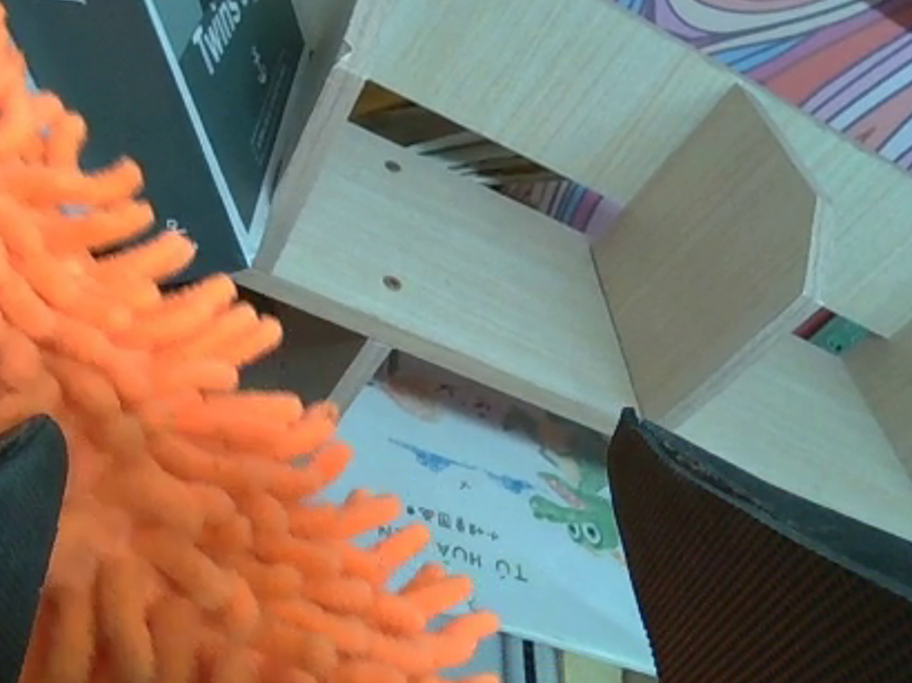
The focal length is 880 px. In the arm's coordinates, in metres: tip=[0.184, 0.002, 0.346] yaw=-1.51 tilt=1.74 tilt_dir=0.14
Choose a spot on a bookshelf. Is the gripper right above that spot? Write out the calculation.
Bookshelf: pixel (523, 241)
Spot straight below the gripper: (252, 551)
Gap right in the picture ≈ 0.148 m
Gap up in the picture ≈ 0.269 m
Picture right, in the arm's axes = (cos(yaw), sin(yaw)) = (cos(-1.51), sin(-1.51)) = (0.061, -0.998)
Picture up, in the arm's axes = (-sin(yaw), cos(yaw)) = (0.998, 0.061)
Move = gap right × picture right + gap up × picture up = 0.148 × (0.061, -0.998) + 0.269 × (0.998, 0.061) = (0.277, -0.131) m
Goal = tip + move = (0.184, 0.002) + (0.277, -0.131) = (0.461, -0.129) m
Distance to move = √(0.277² + (-0.131)²) = 0.306 m
Lined up (within 0.02 m)? 0.306 ≥ 0.02, so no
